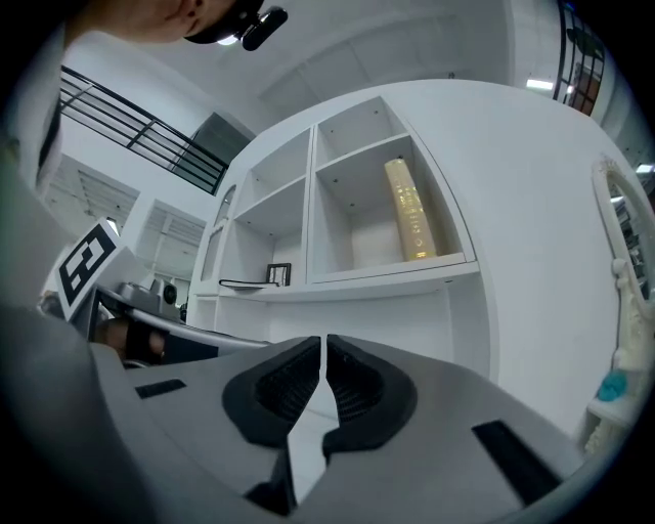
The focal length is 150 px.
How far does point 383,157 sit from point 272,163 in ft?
1.877

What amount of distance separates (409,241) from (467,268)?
9.6 cm

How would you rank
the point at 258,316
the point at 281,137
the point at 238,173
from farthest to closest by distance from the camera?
the point at 238,173
the point at 281,137
the point at 258,316

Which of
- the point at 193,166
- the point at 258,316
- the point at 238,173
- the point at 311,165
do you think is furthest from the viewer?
the point at 193,166

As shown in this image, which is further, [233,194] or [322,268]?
[233,194]

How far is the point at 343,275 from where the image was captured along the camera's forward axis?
0.849 ft

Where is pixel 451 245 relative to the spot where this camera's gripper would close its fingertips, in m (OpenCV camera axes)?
(0.225, -0.077, 0.118)

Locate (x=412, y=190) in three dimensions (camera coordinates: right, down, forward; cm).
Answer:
(15.8, -12.4, 24.7)

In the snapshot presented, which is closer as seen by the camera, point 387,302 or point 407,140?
point 407,140

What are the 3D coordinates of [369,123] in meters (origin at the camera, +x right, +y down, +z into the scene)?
(0.169, -0.526, 0.473)

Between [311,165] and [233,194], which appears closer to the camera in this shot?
[311,165]

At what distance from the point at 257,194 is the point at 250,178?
0.317 feet

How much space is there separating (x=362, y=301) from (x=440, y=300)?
0.745ft

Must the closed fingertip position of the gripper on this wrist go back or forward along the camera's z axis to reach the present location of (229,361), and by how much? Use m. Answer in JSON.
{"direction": "back", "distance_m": 0.049}

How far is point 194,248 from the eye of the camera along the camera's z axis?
8.997 feet

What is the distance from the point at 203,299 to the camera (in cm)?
54.9

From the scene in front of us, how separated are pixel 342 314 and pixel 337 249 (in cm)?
22.3

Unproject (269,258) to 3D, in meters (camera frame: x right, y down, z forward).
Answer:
(-0.276, -0.002, 0.727)

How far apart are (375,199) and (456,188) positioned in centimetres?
30.9

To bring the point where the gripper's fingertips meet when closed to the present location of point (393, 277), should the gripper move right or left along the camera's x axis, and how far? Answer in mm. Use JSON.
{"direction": "right", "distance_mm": 105}

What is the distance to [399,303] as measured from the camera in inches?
16.23

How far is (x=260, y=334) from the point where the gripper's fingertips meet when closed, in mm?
624

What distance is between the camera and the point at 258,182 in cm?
74.5

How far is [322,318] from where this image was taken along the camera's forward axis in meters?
0.522

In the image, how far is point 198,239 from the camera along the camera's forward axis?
2411 millimetres

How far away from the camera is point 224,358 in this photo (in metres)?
0.060

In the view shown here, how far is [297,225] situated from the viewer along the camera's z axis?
0.660 metres
